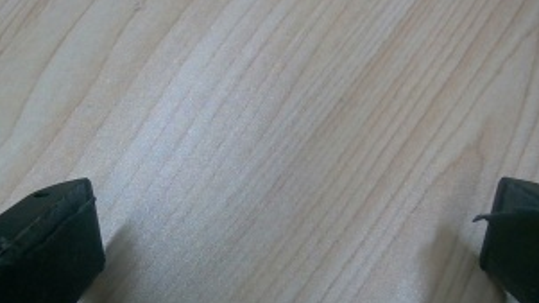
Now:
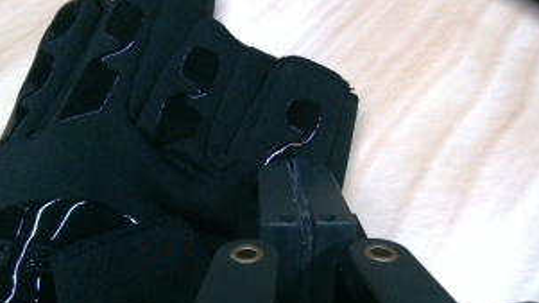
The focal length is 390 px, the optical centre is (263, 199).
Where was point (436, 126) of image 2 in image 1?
out of view
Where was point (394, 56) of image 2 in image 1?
out of view
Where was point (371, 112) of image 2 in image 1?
out of view
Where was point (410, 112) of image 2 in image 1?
out of view
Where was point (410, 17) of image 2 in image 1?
out of view
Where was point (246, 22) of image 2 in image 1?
out of view
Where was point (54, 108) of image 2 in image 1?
out of view
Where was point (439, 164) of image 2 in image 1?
out of view
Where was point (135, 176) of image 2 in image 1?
out of view
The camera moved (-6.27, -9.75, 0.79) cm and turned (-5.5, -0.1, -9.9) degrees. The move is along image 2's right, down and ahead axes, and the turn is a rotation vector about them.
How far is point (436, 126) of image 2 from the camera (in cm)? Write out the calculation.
Same point in image 1: out of view, so can't triangulate
Depth by eye ~ 12.8 cm
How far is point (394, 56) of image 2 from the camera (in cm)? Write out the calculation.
Same point in image 1: out of view, so can't triangulate
Depth by eye ~ 13.6 cm
